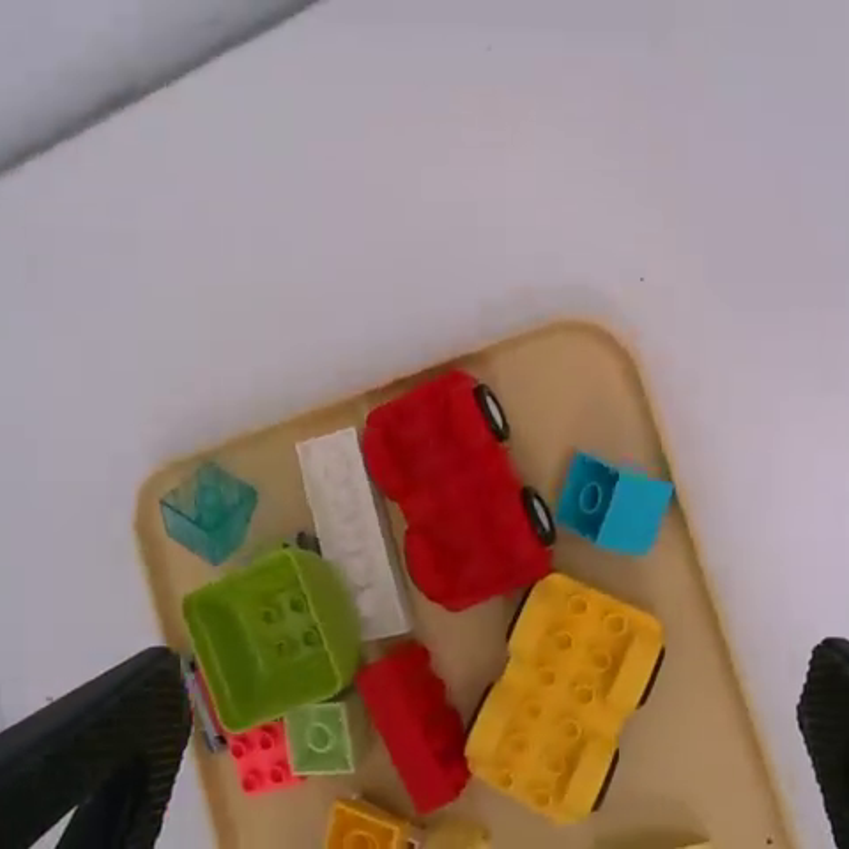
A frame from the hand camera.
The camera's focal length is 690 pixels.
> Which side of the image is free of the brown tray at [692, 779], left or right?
left
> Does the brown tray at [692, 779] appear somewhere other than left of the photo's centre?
yes
